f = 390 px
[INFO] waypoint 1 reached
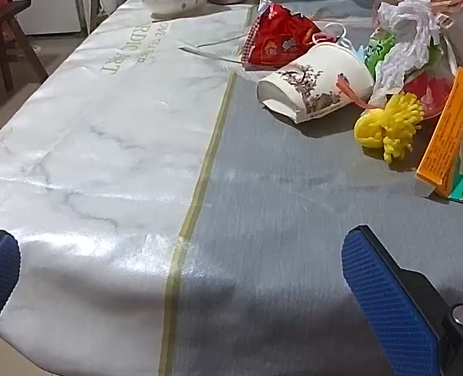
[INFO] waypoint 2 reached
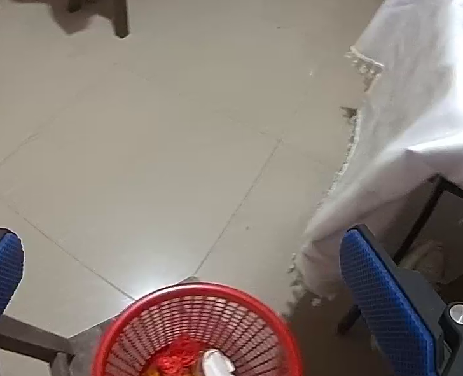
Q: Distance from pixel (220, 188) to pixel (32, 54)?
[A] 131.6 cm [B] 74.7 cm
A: [B] 74.7 cm
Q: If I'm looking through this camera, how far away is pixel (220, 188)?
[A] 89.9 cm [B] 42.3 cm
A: [A] 89.9 cm
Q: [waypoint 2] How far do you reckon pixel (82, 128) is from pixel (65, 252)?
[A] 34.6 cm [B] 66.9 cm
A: [A] 34.6 cm
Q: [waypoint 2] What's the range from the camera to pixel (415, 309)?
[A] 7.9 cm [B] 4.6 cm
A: [A] 7.9 cm
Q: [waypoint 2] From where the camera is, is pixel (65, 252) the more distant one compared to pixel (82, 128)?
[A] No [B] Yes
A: [A] No
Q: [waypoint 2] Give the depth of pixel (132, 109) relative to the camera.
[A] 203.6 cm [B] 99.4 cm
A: [B] 99.4 cm
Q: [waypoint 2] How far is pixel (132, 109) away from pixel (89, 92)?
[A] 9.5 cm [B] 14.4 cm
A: [B] 14.4 cm
